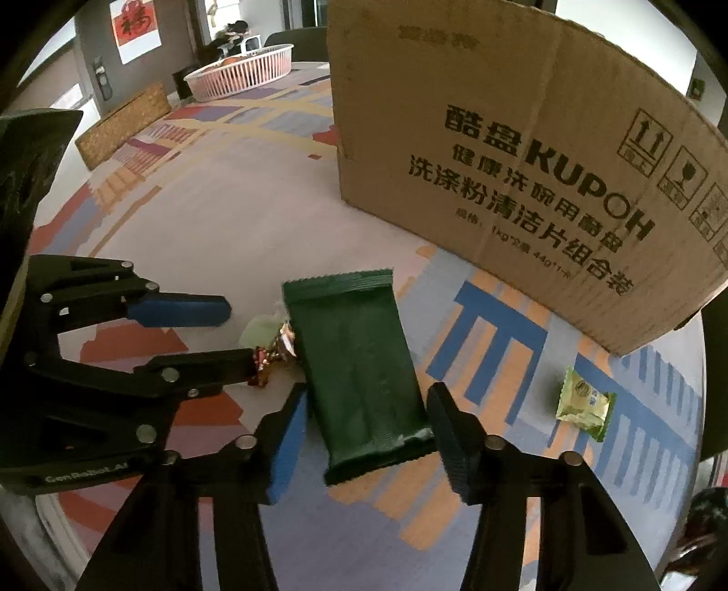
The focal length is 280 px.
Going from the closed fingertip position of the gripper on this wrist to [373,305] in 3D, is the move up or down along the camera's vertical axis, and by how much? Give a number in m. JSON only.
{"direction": "up", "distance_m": 0.040}

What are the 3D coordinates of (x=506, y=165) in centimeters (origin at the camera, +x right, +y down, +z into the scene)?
(5.9, -6.3, 9.7)

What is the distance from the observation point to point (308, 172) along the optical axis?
21.3cm

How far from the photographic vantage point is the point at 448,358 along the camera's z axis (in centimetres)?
13.7

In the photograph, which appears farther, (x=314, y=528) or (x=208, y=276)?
(x=208, y=276)

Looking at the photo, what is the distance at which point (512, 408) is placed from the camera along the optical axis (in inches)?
4.85

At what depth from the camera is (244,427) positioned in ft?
0.393

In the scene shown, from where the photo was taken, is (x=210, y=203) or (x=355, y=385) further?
(x=210, y=203)

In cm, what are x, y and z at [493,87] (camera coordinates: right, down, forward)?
(4.7, -8.4, 7.1)

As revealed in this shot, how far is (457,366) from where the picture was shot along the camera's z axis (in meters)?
0.135

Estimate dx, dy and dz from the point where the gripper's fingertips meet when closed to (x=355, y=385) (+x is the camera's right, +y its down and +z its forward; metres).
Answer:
(-0.006, -0.007, -0.018)

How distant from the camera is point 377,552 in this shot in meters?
0.092

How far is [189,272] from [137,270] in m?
0.064

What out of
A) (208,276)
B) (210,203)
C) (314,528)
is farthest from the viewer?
(210,203)

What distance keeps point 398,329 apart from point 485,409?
5.9 centimetres

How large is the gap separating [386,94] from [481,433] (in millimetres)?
143

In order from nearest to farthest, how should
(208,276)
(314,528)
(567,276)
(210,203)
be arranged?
1. (314,528)
2. (567,276)
3. (208,276)
4. (210,203)

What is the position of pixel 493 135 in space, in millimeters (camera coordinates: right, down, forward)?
(51, -72, 89)

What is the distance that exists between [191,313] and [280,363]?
0.177 ft

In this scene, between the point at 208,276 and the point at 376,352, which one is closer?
the point at 376,352

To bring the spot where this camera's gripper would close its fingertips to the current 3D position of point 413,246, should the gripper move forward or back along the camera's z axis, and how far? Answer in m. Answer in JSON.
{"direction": "forward", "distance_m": 0.042}

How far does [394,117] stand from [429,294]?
0.096 m

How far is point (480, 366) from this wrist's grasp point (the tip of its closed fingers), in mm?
58

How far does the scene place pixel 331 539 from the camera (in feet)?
0.312

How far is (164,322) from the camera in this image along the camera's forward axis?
0.376ft

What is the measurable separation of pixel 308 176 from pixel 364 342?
16.3cm

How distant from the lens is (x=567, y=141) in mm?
70
